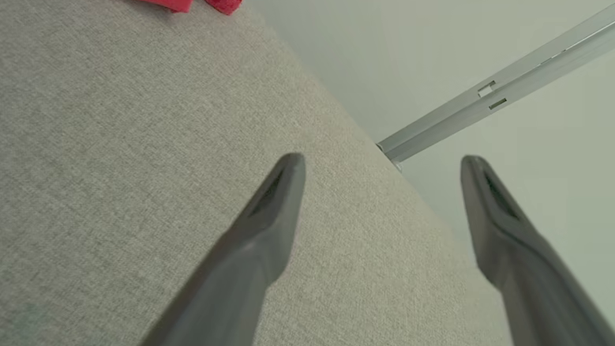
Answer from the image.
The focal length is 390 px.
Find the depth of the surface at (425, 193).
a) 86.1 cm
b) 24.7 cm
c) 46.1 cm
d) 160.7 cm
a
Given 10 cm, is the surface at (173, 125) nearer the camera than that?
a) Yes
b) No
b
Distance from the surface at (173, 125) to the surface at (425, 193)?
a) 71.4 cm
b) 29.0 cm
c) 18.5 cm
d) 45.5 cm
a
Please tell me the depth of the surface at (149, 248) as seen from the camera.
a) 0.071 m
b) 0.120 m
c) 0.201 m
c
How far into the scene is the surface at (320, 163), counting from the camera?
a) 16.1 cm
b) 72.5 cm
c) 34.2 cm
c
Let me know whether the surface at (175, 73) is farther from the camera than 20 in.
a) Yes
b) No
b
